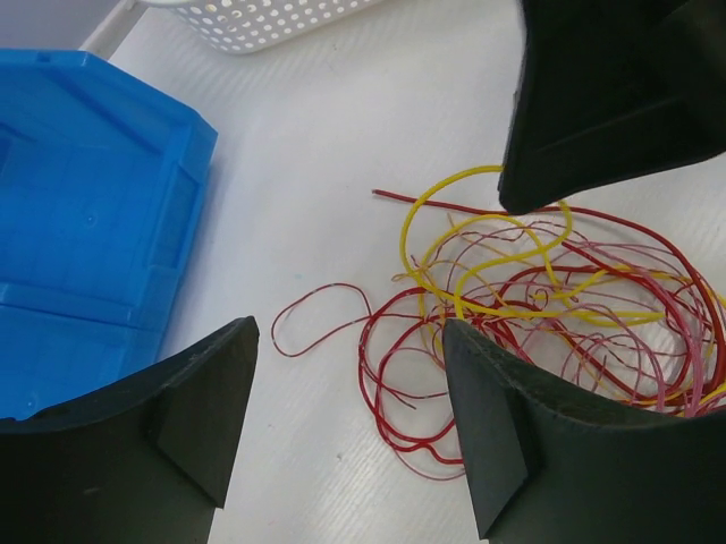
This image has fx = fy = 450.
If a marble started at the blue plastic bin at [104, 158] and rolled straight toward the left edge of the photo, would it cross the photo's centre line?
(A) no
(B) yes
(A)
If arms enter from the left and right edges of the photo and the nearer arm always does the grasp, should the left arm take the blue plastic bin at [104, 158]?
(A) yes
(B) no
(A)
